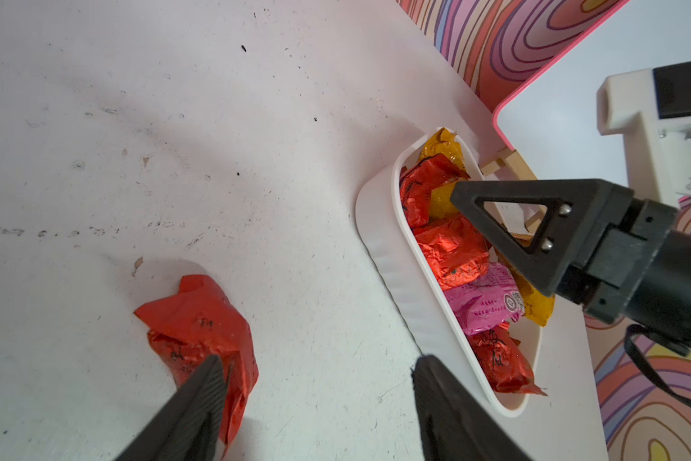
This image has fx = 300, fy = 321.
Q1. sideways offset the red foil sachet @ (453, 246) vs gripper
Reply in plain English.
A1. With respect to the gripper tips, the lateral displacement of the red foil sachet @ (453, 246) is 122 millimeters to the right.

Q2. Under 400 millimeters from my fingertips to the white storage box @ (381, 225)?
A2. yes

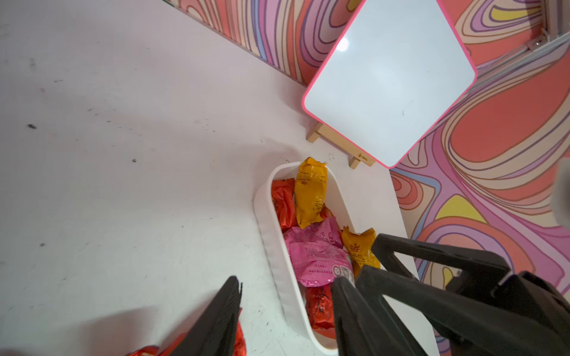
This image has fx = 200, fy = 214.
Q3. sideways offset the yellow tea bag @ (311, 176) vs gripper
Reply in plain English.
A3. With respect to the gripper tips, the lateral displacement of the yellow tea bag @ (311, 176) is 43 millimeters to the right.

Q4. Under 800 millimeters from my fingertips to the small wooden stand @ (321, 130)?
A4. yes

